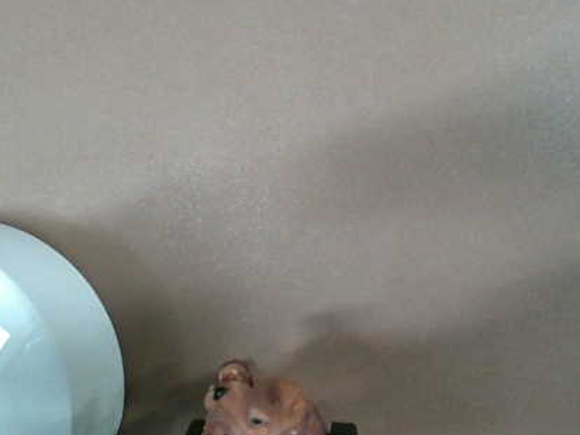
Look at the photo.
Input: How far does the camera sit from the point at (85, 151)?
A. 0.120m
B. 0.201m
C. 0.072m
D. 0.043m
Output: B
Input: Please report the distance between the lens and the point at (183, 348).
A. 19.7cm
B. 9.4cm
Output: A
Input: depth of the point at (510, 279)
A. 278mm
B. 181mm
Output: B
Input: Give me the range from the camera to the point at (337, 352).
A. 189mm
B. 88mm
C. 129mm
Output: A
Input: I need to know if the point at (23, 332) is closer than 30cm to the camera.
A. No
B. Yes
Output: B
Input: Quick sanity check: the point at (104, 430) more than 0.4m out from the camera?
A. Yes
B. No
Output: B
